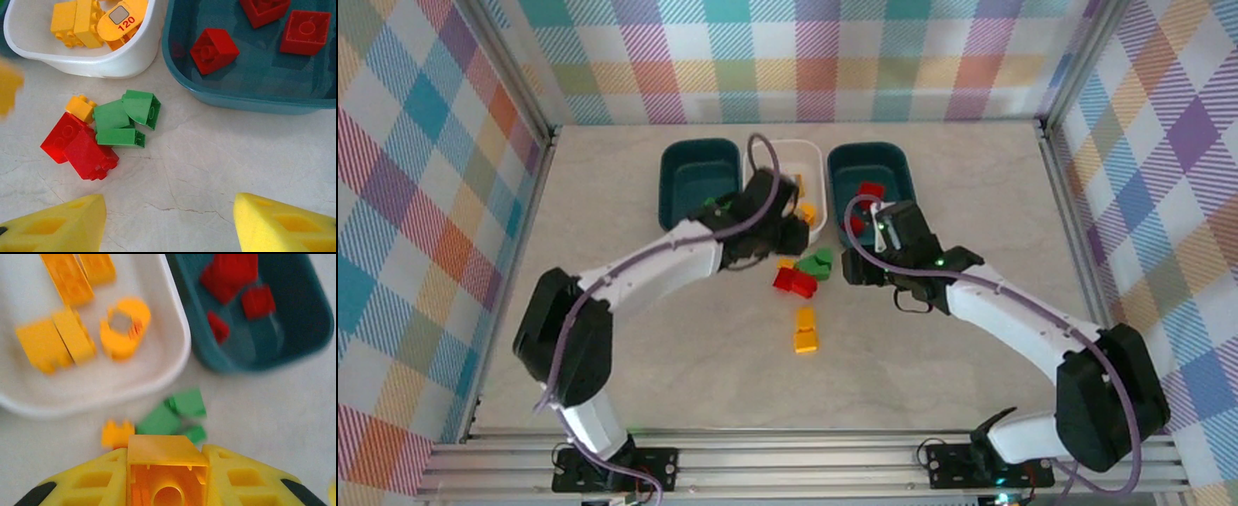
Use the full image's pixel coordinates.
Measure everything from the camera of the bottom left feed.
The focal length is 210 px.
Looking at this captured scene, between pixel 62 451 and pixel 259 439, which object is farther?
pixel 259 439

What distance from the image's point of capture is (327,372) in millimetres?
302

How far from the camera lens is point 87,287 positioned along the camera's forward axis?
20.9cm

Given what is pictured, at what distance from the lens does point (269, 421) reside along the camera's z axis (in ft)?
0.861

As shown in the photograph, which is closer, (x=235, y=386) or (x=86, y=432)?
(x=86, y=432)

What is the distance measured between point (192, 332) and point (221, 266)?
8.8 cm

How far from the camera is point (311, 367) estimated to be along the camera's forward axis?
296 mm

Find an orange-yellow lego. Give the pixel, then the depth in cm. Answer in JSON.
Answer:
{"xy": [167, 474], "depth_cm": 7.6}

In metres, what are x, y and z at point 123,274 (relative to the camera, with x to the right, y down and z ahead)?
(-0.049, -0.127, 0.243)

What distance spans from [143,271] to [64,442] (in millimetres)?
200

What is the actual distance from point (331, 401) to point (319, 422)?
0.128 ft

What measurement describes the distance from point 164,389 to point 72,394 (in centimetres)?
9.7

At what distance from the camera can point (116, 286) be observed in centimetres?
23.9

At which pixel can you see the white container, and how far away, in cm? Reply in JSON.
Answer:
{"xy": [175, 354], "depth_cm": 18.1}

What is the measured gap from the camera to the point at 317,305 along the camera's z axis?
0.786ft

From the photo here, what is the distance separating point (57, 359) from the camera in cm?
18.3

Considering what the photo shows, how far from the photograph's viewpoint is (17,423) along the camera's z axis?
194 mm

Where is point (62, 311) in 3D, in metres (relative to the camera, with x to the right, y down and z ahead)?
(-0.095, -0.064, 0.189)

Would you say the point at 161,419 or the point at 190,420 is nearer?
the point at 161,419
